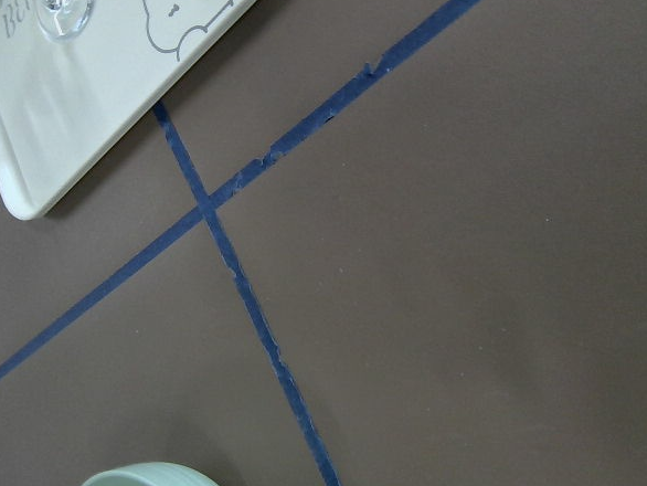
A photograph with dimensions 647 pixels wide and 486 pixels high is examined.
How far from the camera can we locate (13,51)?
406 millimetres

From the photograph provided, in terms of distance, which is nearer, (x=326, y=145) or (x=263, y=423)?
(x=326, y=145)

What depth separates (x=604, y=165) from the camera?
8.36 inches

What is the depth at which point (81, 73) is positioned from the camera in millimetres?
366

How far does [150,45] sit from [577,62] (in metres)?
0.254

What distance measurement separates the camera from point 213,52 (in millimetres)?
308

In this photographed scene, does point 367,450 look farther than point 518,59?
Yes

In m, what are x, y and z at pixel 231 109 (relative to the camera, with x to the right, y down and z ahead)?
(-0.055, -0.080, 0.303)

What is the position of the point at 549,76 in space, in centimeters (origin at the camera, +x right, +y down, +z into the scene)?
(9.7, -7.2, 22.1)

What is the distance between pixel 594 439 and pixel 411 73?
0.603 feet

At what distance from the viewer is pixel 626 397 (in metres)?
0.213

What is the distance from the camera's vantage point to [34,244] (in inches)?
15.96

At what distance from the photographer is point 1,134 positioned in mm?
414

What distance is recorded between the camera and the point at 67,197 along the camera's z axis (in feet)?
1.254

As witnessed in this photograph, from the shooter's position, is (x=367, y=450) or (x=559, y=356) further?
(x=367, y=450)

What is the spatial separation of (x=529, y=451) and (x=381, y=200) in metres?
0.135

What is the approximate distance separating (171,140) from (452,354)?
0.215m

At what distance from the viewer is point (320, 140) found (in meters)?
0.276

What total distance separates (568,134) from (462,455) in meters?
0.156

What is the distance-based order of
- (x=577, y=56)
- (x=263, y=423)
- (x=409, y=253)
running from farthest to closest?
(x=263, y=423), (x=409, y=253), (x=577, y=56)

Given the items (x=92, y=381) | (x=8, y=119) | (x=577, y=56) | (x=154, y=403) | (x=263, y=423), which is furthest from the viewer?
(x=8, y=119)

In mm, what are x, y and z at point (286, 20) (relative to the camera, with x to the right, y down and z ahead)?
(-21, -124, 282)

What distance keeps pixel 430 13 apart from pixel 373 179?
8.3 centimetres
